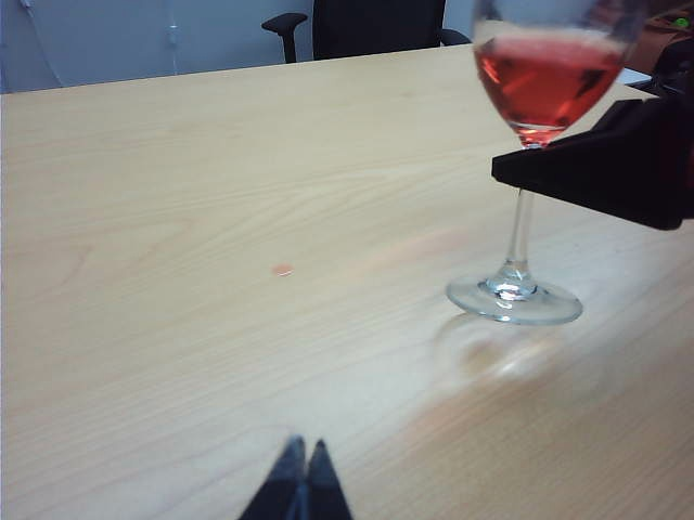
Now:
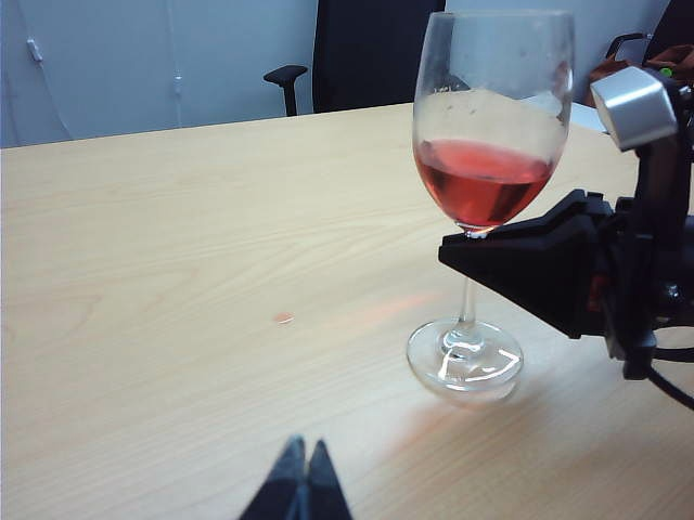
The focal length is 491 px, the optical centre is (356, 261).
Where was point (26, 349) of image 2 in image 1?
[17, 300]
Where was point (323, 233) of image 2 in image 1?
[325, 184]
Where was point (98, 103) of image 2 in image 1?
[91, 52]
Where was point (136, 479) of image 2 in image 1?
[131, 431]
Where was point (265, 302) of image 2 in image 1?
[264, 254]
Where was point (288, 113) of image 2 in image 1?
[288, 61]
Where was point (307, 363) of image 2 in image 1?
[308, 316]
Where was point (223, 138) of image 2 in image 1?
[220, 85]
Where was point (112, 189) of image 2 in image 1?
[104, 137]
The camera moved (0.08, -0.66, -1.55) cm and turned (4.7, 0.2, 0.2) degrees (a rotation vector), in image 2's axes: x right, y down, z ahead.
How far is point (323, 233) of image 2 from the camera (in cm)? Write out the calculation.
In image 1: (325, 184)
Lens distortion: small
Without the rotation = (325, 184) rotated by (-4.7, -0.2, -0.2) degrees = (323, 225)
Disparity in y = 225 − 233 = -8 px, too small to triangulate
Depth by eye ≈ 48.0 cm
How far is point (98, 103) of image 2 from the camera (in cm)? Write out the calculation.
In image 1: (91, 52)
Lens distortion: small
Without the rotation = (91, 52) rotated by (-4.7, -0.2, -0.2) degrees = (96, 99)
Disparity in y = 99 − 103 = -4 px, too small to triangulate
Depth by eye ≈ 164.9 cm
